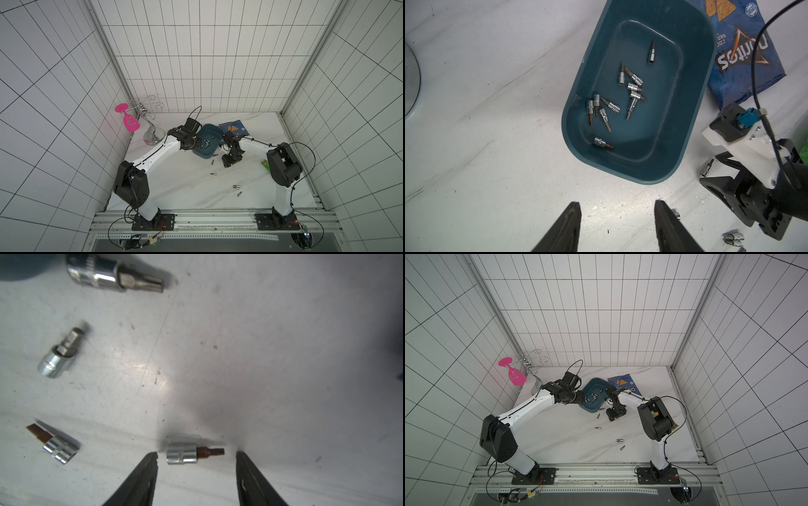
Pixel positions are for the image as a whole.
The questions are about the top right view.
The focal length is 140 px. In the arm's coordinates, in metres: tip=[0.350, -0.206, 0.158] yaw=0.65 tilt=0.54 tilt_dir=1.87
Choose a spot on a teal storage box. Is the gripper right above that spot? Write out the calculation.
Teal storage box: pixel (636, 91)
Where the gripper would land: (594, 161)
Error right in the image ~ 0.073 m
Error up in the image ~ 0.111 m
Image right, in the arm's axes = (cos(yaw), sin(yaw)) = (cos(0.65), sin(0.65)) = (0.796, 0.605)
Image up, in the arm's axes = (-sin(yaw), cos(yaw)) = (-0.605, 0.796)
Move = error right * image right + error up * image up = 0.073 * (0.796, 0.605) + 0.111 * (-0.605, 0.796) = (-0.009, 0.133) m
Goal = tip + move = (0.350, -0.206) + (-0.009, 0.133) = (0.341, -0.073) m
Length of the move = sqrt((-0.009)**2 + 0.133**2) = 0.133 m
Lined up (within 0.02 m)? 0.133 >= 0.02, so no
